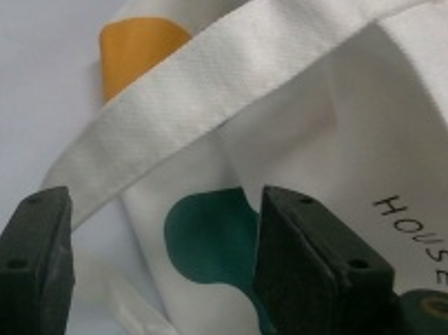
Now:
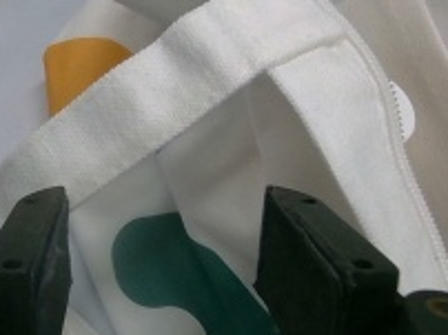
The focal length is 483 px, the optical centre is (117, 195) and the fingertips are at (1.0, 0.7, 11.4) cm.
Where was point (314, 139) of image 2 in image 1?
[426, 86]
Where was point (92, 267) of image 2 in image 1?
[143, 241]
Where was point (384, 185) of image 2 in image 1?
out of view
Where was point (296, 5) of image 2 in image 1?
out of view
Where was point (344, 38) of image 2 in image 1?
out of view
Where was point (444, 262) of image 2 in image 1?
out of view
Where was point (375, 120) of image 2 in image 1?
out of view
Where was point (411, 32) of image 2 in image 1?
out of view
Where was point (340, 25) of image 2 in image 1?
out of view
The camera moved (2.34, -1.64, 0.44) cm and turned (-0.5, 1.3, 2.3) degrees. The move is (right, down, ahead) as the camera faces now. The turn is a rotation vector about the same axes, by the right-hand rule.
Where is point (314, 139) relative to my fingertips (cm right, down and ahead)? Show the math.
In image 1: (426, 86)
Lens distortion: small
Without the rotation = (426, 86) rotated by (0.5, -1.3, -2.3) degrees = (407, 71)
Disparity in x = 407 - 314 = 93 px
Pixels from centre = 407 - 117 = 290 px
Depth = (focal length * move right - pixels from centre * move ahead) / disparity = (483 * 2.34 - 290 * 0.44) / 93 = (1130.22 - 127.6) / 93 = 1002.62 / 93 = 10.8 cm
Right of the camera = (x - centre x) * depth / focal length = (314 - 117) * 10.8 / 483 = 4.4 cm
Down from the camera = (y - centre y) * depth / focal length = (139 - 195) * 10.8 / 483 = -1.3 cm
From the fingertips = (right, down, depth) - fingertips = (4.4, -1.3, 10.8) - (1.0, 0.7, 11.4) = (3.4, -2.0, -0.6) cm
Between the fingers? no
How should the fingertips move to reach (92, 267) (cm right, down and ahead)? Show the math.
In image 1: (143, 241)
Lens distortion: small
Without the rotation = (143, 241) rotated by (0.5, -1.3, -2.3) degrees = (134, 236)
Disparity in x = 134 - 92 = 42 px
Pixels from centre = 134 - 117 = 17 px
Depth = (focal length * move right - pixels from centre * move ahead) / disparity = (483 * 2.34 - 17 * 0.44) / 42 = (1130.22 - 7.48) / 42 = 1122.74 / 42 = 26.7 cm
Right of the camera = (x - centre x) * depth / focal length = (92 - 117) * 26.7 / 483 = -1.4 cm
Down from the camera = (y - centre y) * depth / focal length = (267 - 195) * 26.7 / 483 = 4.0 cm
From the fingertips = (right, down, depth) - fingertips = (-1.4, 4.0, 26.7) - (1.0, 0.7, 11.4) = (-2.4, 3.3, 15.3) cm
Between the fingers? no
